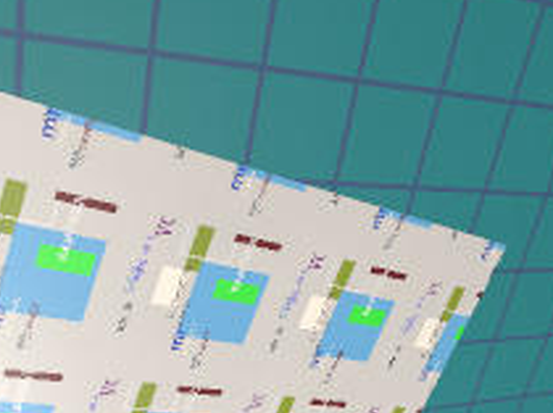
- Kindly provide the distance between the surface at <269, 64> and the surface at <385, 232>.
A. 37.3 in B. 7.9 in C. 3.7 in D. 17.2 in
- C.
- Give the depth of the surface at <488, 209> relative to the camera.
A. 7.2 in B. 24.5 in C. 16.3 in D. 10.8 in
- D.
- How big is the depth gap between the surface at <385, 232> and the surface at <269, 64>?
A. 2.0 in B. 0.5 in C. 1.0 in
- A.
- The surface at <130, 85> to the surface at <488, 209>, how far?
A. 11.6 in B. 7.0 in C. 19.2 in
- B.
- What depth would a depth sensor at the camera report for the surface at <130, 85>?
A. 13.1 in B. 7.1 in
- B.
